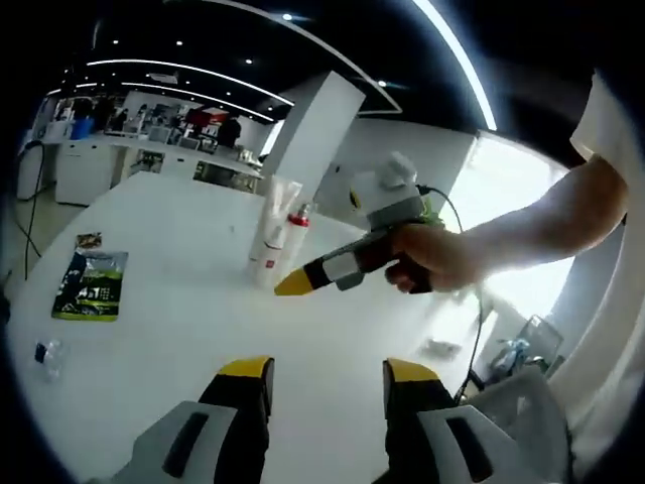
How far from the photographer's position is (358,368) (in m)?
0.289

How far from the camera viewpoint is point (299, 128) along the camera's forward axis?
2.294 metres

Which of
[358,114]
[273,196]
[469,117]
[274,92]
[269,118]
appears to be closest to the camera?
[273,196]

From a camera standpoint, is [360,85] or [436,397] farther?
[360,85]

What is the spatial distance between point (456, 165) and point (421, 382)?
2.847 m

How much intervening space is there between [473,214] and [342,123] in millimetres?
2079

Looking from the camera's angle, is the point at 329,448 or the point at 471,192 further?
the point at 471,192

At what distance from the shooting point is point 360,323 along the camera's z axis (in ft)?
1.345

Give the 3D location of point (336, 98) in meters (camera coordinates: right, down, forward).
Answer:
(0.079, -2.225, 2.231)

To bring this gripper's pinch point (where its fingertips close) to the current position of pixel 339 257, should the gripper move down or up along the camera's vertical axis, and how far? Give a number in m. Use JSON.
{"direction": "up", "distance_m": 0.057}

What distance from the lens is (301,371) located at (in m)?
0.242

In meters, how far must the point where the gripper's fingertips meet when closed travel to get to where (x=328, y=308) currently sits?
0.287

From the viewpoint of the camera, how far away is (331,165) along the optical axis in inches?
139.65

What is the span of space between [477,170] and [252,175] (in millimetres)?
2665

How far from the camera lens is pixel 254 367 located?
0.087 meters

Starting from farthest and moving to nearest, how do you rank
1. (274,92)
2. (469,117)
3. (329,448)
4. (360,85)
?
(274,92) → (360,85) → (469,117) → (329,448)

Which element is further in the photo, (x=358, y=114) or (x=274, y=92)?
(x=274, y=92)

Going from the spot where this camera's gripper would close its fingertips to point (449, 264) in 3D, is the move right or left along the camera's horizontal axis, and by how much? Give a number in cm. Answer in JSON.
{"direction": "right", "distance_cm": 11.8}

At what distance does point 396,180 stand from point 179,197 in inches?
27.72

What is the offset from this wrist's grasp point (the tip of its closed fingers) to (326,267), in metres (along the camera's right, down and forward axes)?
(-0.002, -0.047, 0.085)

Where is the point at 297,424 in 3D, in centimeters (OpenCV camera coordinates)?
(-3.3, 16.3, 17.2)

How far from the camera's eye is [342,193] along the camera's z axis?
332.6cm

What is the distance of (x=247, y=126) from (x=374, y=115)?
3800 mm

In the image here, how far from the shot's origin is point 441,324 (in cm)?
59.4

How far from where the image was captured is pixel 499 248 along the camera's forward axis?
0.161 m

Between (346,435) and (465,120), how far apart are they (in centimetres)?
331.2

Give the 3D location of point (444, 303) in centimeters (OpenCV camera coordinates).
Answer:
(50.2, 17.0, 83.0)
